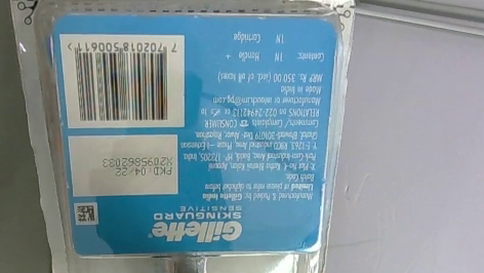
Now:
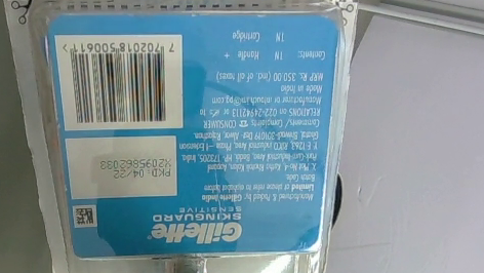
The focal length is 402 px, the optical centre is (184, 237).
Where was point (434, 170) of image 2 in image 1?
[420, 166]
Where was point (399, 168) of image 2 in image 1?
[386, 165]
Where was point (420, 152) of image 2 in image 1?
[406, 148]
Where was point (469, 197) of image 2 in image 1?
[455, 191]
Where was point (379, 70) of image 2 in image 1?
[363, 68]
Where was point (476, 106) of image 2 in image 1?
[459, 100]
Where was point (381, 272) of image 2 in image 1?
[372, 269]
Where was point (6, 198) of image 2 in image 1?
out of view
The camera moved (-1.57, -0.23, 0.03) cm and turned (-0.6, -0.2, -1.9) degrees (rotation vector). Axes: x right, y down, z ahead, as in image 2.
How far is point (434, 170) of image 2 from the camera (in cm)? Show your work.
In image 1: (420, 166)
Lens distortion: small
Without the rotation = (420, 166) rotated by (0.6, 0.2, 1.9) degrees = (425, 169)
Shift in x = 425 - 434 = -9 px, too small to triangulate
Estimated depth ≈ 70.1 cm
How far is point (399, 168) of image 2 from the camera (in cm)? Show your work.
In image 1: (386, 165)
Lens distortion: small
Without the rotation = (386, 165) rotated by (0.6, 0.2, 1.9) degrees = (390, 167)
Shift in x = 390 - 399 = -9 px, too small to triangulate
Estimated depth ≈ 72.5 cm
